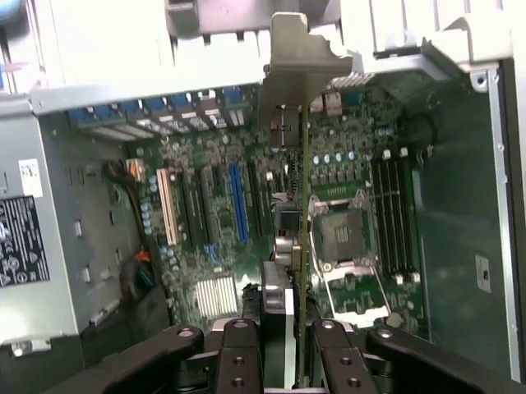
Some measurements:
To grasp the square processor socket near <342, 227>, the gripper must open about 5 cm.
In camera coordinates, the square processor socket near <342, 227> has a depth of 38 cm.
